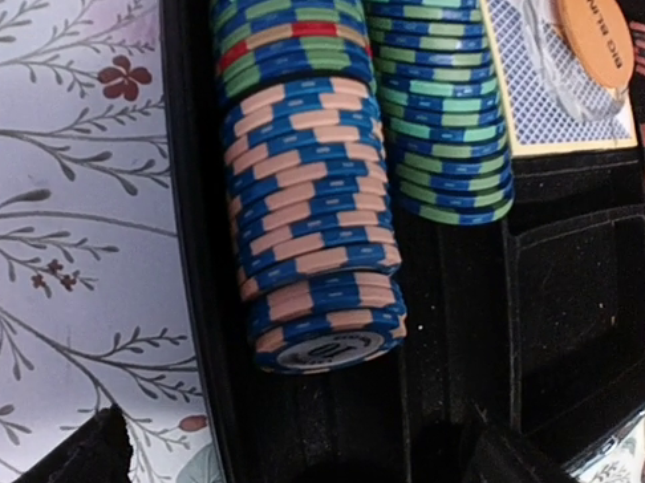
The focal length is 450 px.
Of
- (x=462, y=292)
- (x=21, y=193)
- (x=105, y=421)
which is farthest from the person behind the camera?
(x=462, y=292)

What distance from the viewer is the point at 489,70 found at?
0.369 ft

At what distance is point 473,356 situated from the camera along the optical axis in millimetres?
136

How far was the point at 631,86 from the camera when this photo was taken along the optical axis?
0.549ft

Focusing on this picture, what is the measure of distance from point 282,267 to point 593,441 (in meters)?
0.142

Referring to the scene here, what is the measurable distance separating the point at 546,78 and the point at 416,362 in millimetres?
104

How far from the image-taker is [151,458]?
0.120 metres

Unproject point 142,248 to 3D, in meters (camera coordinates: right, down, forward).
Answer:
(-0.049, 0.002, 0.118)

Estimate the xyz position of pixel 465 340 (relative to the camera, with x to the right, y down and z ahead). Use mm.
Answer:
(44, 31, 135)

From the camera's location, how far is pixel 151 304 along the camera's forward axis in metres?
0.119

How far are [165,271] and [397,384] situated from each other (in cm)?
7.4

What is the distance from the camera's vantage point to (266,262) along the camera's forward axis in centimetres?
9.3

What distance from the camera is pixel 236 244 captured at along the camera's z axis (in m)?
0.099

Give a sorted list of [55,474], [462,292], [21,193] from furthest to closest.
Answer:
[462,292] > [21,193] > [55,474]

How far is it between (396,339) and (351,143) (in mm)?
50

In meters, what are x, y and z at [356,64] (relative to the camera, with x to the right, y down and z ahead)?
(0.008, -0.039, 0.094)

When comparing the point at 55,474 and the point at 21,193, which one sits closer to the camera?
the point at 55,474

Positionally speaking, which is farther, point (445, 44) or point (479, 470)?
point (445, 44)

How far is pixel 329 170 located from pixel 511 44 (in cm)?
9.2

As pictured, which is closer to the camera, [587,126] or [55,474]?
[55,474]

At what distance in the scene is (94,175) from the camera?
0.112 meters

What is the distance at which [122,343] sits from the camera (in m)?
0.116

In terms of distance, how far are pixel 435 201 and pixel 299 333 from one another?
0.048 m
